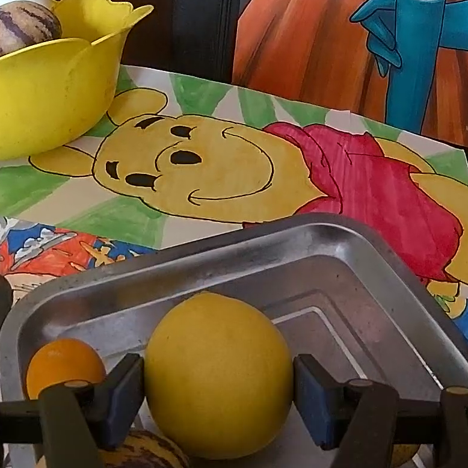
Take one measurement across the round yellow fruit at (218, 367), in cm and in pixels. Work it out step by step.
Physical size ≈ 5.8 cm
Edge pixels: (218, 294), (218, 459)
Size in pixels = 459 − 294 = 165 px
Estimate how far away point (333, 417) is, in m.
0.11
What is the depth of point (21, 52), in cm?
22.1
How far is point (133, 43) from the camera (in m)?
0.50
